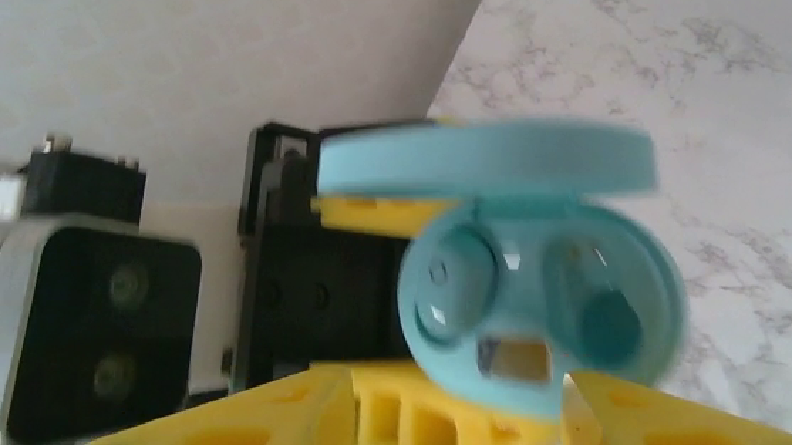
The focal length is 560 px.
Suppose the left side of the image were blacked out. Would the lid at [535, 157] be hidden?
no
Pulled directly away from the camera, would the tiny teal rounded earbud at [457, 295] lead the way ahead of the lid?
yes
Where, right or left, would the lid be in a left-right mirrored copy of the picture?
left
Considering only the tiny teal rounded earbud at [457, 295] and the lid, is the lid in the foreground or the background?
the foreground
